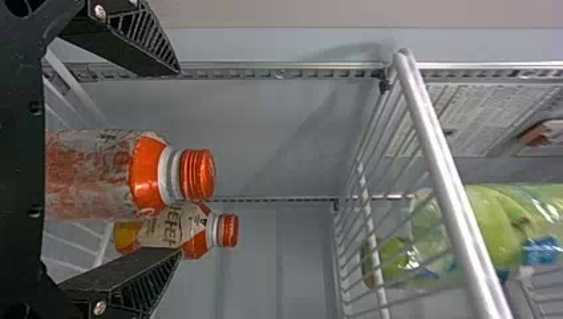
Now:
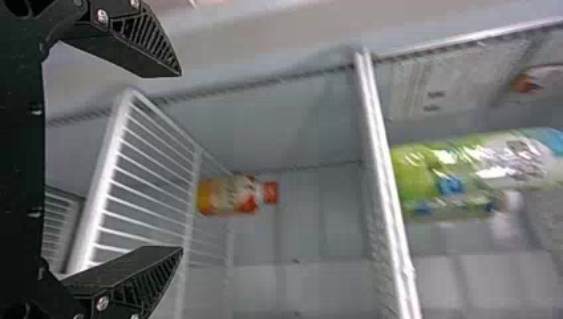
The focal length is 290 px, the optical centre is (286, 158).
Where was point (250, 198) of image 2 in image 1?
[199, 236]
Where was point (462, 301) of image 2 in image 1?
out of view
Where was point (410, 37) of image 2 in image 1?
[456, 50]
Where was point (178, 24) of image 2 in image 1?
out of view
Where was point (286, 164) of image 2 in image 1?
[244, 194]
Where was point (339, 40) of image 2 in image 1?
[372, 32]
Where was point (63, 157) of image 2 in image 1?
out of view
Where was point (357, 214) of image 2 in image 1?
[324, 266]
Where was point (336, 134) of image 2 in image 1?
[318, 165]
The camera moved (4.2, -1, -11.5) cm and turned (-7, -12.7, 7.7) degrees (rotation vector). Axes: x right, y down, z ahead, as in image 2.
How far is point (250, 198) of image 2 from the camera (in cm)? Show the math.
Same point in image 1: (199, 236)
Lens distortion: small
With the camera's turn undone = (199, 236) rotated by (7, 12.7, -7.7) degrees = (275, 203)
Parallax in x = 275 - 250 = 25 px
Pixels from centre = 275 - 286 = -11 px
Depth = (focal length × move right - pixels from centre × move ahead) / parallax = (290 × 4.2 - (-11) × (-11.5)) / 25 = (1218 - 126.5) / 25 = 1091.5 / 25 = 43.7 cm
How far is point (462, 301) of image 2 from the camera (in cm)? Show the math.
Same point in image 1: out of view, so can't triangulate
Estimated depth ≈ 45.9 cm
